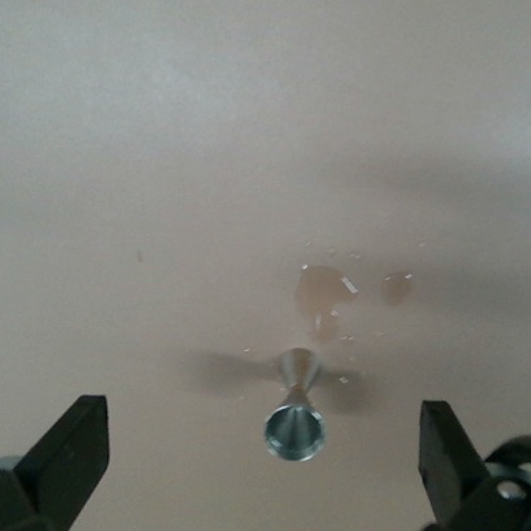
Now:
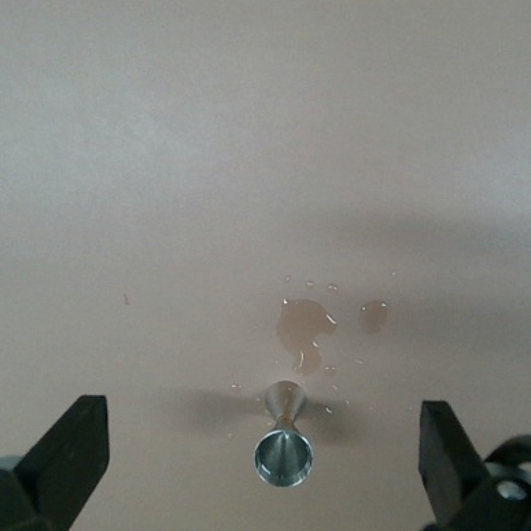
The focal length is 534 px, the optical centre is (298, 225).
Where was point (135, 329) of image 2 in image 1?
[147, 287]
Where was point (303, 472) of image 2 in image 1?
[314, 448]
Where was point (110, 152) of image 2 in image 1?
[125, 100]
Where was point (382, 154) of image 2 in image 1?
[418, 115]
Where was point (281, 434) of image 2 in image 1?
[293, 407]
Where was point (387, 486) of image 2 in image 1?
[399, 459]
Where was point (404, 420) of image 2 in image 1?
[421, 395]
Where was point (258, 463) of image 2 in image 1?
[268, 436]
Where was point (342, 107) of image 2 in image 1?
[378, 61]
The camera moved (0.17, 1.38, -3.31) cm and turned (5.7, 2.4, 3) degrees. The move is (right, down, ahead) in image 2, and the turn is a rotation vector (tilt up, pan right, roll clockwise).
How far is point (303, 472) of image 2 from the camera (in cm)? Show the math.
Match in image 1: (314, 448)
Lens distortion: small
Corrected for the turn = (314, 448) rotated by (-5.7, -2.4, -3) degrees = (305, 512)
Parallax in y = 512 - 472 = 40 px
Pixels from centre = 512 - 225 = 287 px
Depth = (focal length * move down - pixels from centre * move ahead) / parallax = (534 * 1.38 - 287 * (-3.31)) / 40 = (736.92 - (-949.97)) / 40 = 1686.89 / 40 = 42.2 cm
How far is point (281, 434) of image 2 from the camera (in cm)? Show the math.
Match in image 1: (293, 407)
Lens distortion: small
Corrected for the turn = (293, 407) rotated by (-5.7, -2.4, -3) degrees = (281, 469)
Parallax in y = 469 - 434 = 35 px
Pixels from centre = 469 - 225 = 244 px
Depth = (focal length * move down - pixels from centre * move ahead) / parallax = (534 * 1.38 - 244 * (-3.31)) / 35 = (736.92 - (-807.64)) / 35 = 1544.56 / 35 = 44.1 cm
